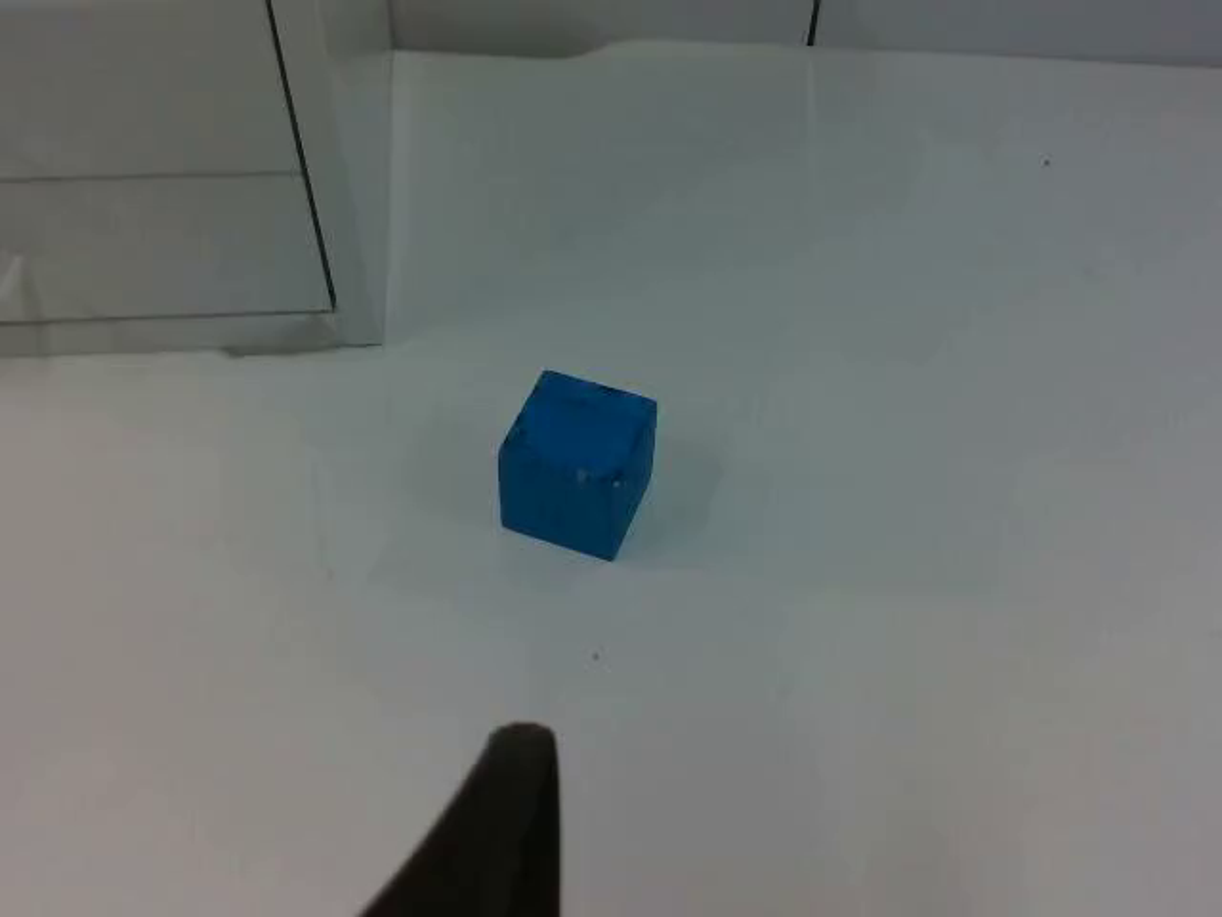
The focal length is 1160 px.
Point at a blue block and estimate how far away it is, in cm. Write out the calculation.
Pixel: (577, 465)
Edge pixels: (551, 541), (600, 385)
Span in pixels = √((600 − 551)² + (541 − 385)²) = 164 px
Real span ≈ 6.7 cm
Distance = focal length × real span / span in pixels = 1160 × 6.7 / 164 = 47.4 cm
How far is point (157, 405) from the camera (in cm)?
52.6
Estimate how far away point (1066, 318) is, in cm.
57.8
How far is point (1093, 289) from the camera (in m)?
0.593
